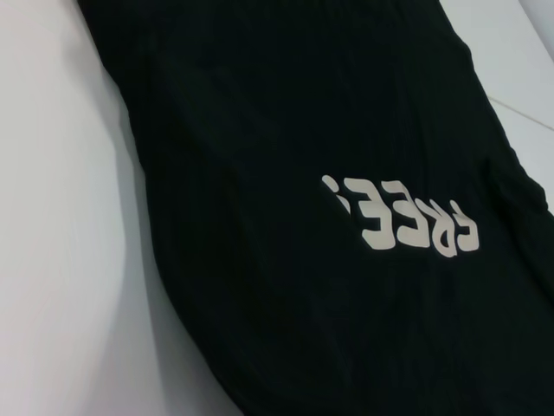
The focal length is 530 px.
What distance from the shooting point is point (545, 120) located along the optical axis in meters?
0.739

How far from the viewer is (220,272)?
0.235 m

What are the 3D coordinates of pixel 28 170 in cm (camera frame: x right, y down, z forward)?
(-9.7, -1.6, 21.3)

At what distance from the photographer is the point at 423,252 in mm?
367

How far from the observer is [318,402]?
9.49 inches

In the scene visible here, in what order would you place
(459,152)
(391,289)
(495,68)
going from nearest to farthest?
(391,289) < (459,152) < (495,68)

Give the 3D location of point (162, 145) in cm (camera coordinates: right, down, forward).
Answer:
(-5.1, -3.1, 24.5)

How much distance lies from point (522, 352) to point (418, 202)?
13.3 cm

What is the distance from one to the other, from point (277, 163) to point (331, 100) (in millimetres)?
107

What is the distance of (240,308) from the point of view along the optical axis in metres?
0.234

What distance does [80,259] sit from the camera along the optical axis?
8.19 inches

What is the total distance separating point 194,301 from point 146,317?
0.020 metres

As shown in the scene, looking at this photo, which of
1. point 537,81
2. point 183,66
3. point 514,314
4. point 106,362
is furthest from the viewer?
point 537,81

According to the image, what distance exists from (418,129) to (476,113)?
0.136 metres

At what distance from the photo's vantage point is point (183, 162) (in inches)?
9.61

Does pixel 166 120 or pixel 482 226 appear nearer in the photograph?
pixel 166 120

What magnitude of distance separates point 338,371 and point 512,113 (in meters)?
0.517

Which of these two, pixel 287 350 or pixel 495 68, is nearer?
pixel 287 350

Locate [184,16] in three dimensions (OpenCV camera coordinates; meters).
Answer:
(-0.051, -0.114, 0.311)

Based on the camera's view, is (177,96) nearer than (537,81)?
Yes

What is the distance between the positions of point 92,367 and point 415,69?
0.420 meters

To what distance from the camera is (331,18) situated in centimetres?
44.9

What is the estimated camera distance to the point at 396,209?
0.371 metres
